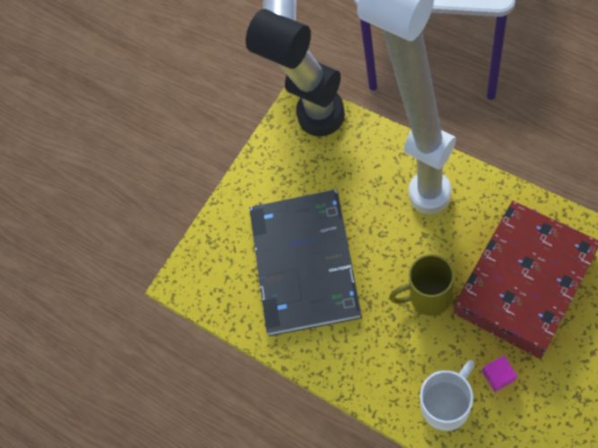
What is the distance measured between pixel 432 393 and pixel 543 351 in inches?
7.53

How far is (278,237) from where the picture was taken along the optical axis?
1424mm

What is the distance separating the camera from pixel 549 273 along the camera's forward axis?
1280 millimetres

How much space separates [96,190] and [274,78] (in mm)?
695

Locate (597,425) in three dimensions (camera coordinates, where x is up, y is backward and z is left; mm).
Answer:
(-318, -1241, -471)

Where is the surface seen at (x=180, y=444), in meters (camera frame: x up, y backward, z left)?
(-0.622, -2.244, 0.335)

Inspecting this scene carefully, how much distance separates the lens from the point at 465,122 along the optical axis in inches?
98.13

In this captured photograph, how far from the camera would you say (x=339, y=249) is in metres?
1.398

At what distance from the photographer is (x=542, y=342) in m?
1.240

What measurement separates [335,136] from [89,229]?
129.0cm

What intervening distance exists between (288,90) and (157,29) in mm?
1546

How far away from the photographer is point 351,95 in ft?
8.507

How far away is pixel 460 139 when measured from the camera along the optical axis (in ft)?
8.113

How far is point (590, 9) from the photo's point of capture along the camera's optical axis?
8.465ft

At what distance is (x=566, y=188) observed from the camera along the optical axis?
235.8 centimetres

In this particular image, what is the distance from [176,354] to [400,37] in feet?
5.457

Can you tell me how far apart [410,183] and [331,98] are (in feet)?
0.687

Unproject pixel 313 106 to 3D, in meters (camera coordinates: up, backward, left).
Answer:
(0.215, -1.444, -0.027)
